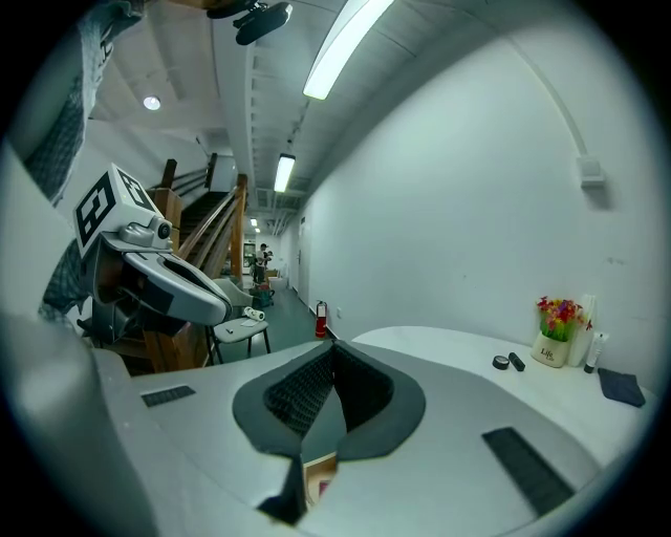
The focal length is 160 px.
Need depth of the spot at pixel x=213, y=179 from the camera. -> approximately 3563 mm
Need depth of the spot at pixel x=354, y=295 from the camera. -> approximately 1388 mm
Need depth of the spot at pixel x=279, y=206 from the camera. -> approximately 3833 mm
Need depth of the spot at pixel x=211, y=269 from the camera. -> approximately 1255 mm
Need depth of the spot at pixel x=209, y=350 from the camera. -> approximately 1027 mm
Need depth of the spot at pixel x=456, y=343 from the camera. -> approximately 429 mm
